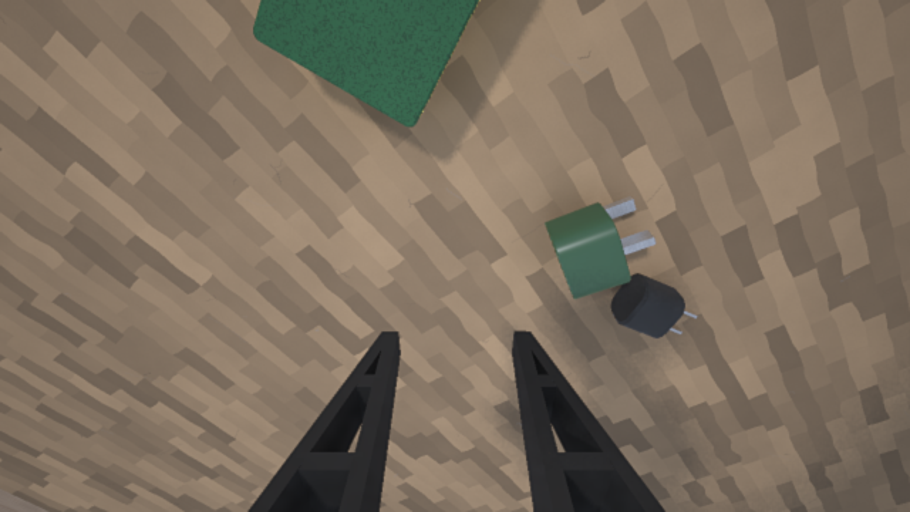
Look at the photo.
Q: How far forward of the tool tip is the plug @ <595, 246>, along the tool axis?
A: I'd say 8.1 centimetres.
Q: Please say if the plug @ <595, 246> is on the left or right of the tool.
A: From what I can see, right.
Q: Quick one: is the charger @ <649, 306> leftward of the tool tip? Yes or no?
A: no
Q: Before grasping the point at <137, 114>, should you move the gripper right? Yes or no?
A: no
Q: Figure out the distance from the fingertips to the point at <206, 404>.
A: 27.4 centimetres, roughly.
